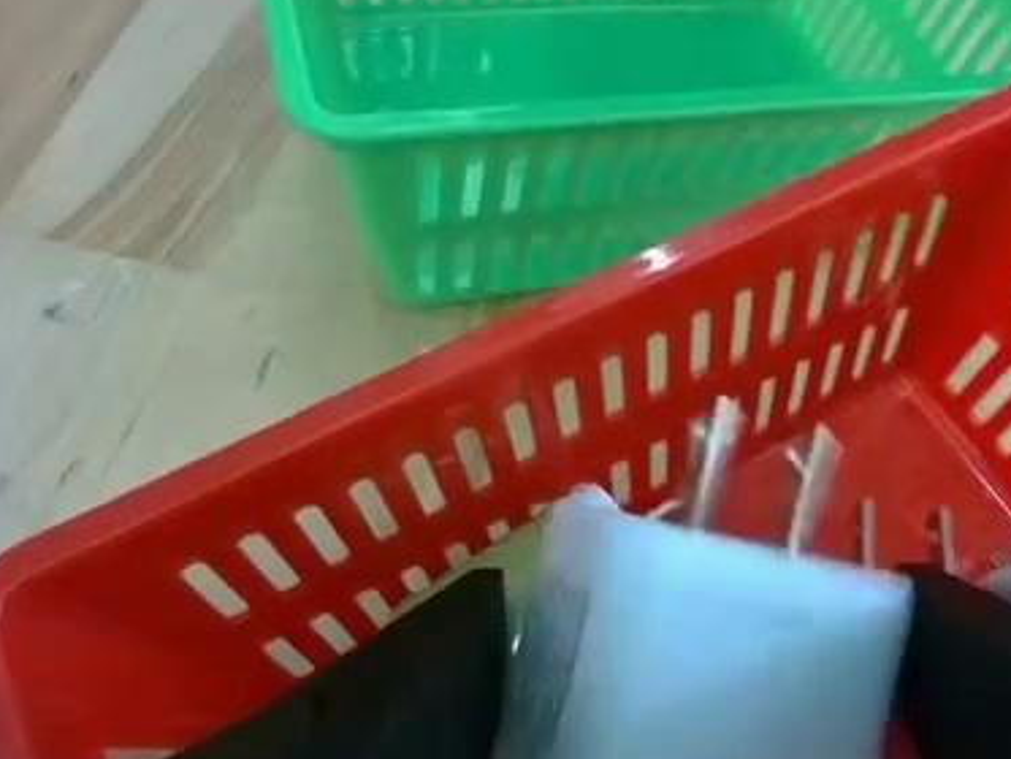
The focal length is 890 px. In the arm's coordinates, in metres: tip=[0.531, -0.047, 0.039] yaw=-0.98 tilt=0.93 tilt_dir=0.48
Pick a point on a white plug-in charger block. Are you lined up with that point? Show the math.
White plug-in charger block: pixel (708, 649)
Where the gripper would land, going straight down: (725, 620)
Gap right in the image ~ -0.006 m
Gap up in the image ~ -0.009 m
Image right, in the arm's axes = (cos(yaw), sin(yaw)) = (cos(-0.98), sin(-0.98)) = (0.557, -0.830)
Image up, in the arm's axes = (-sin(yaw), cos(yaw)) = (0.830, 0.557)
Move = gap right * image right + gap up * image up = -0.006 * (0.557, -0.830) + (-0.009) * (0.830, 0.557) = (-0.011, 0.000) m
Goal = tip + move = (0.531, -0.047) + (-0.011, 0.000) = (0.520, -0.047) m
Distance to move = sqrt((-0.011)**2 + 0.000**2) = 0.011 m
Lined up (within 0.02 m)? 0.011 < 0.02, so yes
